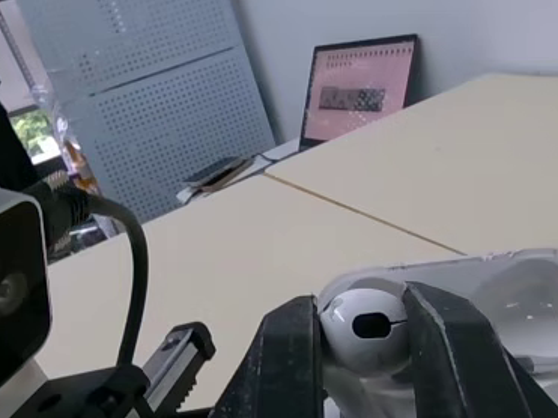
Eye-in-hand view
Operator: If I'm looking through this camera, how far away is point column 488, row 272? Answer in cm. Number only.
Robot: 10
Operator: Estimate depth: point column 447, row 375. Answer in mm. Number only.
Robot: 70
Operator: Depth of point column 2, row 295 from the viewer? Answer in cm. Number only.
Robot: 12
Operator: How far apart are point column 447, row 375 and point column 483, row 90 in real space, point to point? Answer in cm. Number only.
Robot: 79
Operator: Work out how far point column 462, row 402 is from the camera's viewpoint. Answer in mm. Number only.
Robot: 64
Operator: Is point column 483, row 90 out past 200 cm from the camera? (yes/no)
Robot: no
